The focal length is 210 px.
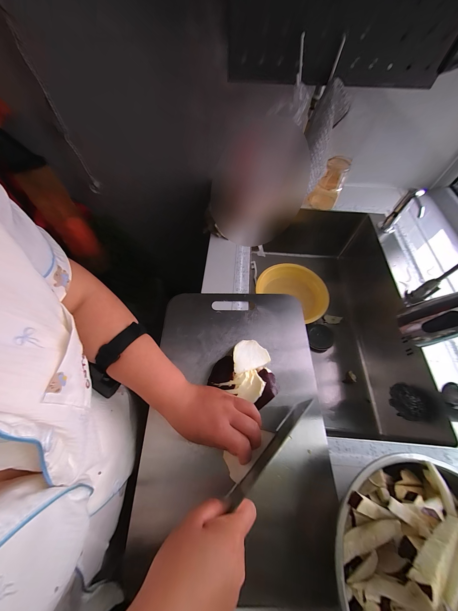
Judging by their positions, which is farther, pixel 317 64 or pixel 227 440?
pixel 317 64

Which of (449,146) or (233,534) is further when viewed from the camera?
(449,146)

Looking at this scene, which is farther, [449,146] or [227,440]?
[449,146]

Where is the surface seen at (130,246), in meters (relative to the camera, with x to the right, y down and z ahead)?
(-0.440, -0.265, 0.955)

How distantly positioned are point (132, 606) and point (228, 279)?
1.823 ft

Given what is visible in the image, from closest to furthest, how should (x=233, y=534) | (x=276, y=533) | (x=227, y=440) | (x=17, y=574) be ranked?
(x=17, y=574) < (x=233, y=534) < (x=227, y=440) < (x=276, y=533)

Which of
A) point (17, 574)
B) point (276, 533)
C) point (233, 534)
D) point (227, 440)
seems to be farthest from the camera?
point (276, 533)

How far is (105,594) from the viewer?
0.293 m

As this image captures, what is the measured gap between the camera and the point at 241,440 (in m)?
0.287

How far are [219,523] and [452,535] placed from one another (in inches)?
9.38

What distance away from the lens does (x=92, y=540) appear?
246mm

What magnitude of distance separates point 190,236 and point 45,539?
2.913 feet

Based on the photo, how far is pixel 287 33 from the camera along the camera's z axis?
0.338 meters

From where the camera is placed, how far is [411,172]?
91.7 centimetres

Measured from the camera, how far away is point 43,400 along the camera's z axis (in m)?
0.172

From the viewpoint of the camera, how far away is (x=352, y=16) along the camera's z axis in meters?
0.278

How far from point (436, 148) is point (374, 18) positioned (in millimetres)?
806

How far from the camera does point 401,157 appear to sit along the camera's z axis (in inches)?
34.57

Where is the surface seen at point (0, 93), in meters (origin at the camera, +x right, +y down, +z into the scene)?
(-0.617, -0.572, 0.573)

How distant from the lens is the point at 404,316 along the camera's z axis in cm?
26.8

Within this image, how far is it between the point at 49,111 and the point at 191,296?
621mm

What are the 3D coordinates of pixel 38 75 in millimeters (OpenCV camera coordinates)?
(-441, -532, 492)

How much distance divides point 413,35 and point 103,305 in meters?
0.591
